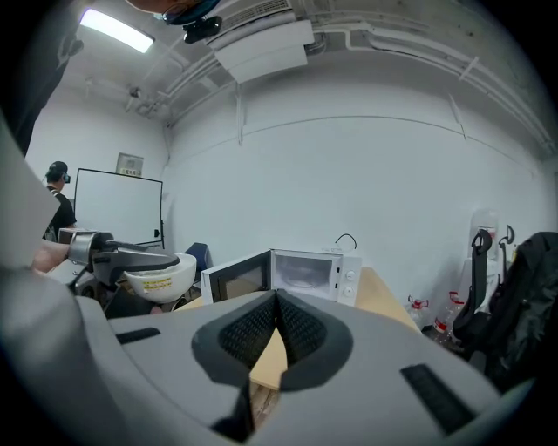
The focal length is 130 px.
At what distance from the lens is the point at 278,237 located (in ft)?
3.871

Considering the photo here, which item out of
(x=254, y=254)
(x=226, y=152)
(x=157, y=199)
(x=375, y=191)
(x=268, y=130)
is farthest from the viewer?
(x=157, y=199)

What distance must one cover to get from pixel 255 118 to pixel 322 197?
1137mm

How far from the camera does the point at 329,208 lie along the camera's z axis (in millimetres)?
1025

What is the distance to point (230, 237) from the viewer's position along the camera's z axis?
136.2cm

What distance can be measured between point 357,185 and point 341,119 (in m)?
0.629

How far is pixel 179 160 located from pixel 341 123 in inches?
88.73

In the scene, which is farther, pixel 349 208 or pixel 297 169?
pixel 297 169

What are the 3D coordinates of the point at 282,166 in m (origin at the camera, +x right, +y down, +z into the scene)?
(0.027, -0.516, 1.136)

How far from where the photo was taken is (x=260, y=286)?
553mm

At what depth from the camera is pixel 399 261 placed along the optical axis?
2.764ft

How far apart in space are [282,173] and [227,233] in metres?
0.855

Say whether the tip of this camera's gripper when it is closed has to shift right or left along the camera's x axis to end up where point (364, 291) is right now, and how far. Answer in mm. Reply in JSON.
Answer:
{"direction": "right", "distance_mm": 465}

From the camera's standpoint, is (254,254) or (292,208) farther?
(292,208)

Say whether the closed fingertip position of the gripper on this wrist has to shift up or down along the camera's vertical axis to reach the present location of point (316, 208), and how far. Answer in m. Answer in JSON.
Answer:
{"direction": "up", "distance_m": 0.177}

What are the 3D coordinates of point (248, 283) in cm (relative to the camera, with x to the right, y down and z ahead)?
(-11.7, 23.4, 48.0)

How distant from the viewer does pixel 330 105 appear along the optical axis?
0.953 meters

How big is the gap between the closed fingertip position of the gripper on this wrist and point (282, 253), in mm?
506

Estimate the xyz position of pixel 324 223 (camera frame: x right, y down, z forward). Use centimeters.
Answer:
(37.3, -0.1, 104.2)

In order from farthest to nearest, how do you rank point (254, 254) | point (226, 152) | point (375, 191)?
1. point (226, 152)
2. point (375, 191)
3. point (254, 254)

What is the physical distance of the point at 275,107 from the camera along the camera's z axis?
1.129 metres

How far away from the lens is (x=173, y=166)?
5.659 ft

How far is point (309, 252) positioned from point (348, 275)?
0.614ft

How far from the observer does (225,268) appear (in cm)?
37.2

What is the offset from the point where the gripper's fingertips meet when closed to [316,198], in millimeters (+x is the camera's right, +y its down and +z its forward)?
(319, -263, 946)

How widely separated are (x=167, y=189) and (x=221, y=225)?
4.645ft

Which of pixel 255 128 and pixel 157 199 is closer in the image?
pixel 255 128
